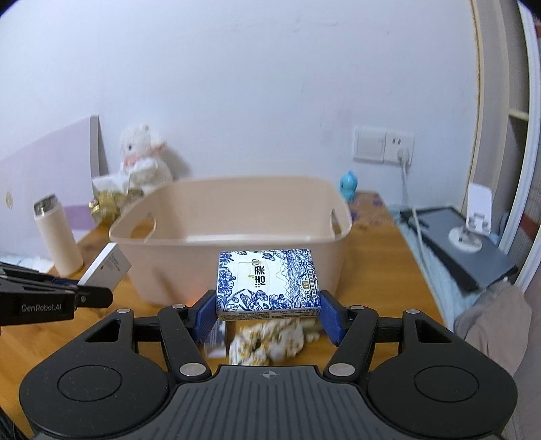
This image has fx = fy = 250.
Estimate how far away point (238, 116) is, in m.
0.612
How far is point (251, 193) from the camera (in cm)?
42.8
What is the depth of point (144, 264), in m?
0.268
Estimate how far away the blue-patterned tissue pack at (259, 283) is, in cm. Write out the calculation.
Physical span ≈ 5.7 cm
Opposite edges: (216, 286), (317, 281)
Span in the image = √((317 - 216)² + (286 - 281)²) = 101 px
Distance = focal length · physical span / span in the image = 250 · 5.7 / 101 = 14.1 cm
